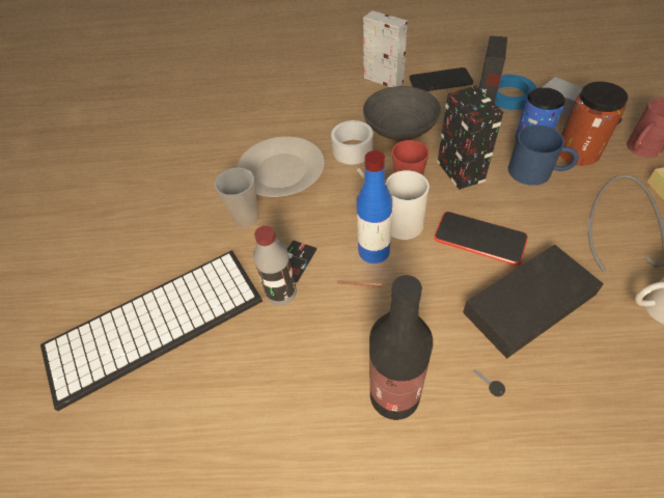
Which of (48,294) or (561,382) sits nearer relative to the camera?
(561,382)

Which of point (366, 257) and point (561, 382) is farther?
point (366, 257)

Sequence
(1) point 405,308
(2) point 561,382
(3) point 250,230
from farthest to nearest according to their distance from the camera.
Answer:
(3) point 250,230
(2) point 561,382
(1) point 405,308

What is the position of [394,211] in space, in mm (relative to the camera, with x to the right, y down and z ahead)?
(113, -68, 826)

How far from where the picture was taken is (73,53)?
4.605ft

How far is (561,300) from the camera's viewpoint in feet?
2.410

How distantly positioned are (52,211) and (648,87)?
141.0 centimetres

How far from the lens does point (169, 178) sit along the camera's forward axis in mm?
1028

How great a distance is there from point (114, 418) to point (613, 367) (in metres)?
0.768

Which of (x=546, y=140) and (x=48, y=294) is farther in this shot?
(x=546, y=140)

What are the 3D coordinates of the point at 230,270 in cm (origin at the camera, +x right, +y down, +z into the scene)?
(-18.6, 3.9, 84.4)

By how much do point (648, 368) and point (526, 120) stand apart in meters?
0.531

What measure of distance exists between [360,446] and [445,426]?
126 mm

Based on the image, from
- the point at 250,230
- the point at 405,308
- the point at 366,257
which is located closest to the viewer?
the point at 405,308

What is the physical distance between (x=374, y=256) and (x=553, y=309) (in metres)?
0.305

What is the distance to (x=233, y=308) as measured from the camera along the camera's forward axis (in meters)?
0.794

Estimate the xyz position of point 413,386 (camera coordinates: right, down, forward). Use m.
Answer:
(0.103, 0.173, 0.579)

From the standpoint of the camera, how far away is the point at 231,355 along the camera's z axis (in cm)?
75.6

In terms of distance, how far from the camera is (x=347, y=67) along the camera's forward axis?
125.3cm

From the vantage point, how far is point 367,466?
2.100ft

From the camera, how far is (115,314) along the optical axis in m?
0.799

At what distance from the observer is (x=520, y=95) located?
1.126 metres

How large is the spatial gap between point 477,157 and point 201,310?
0.589 m
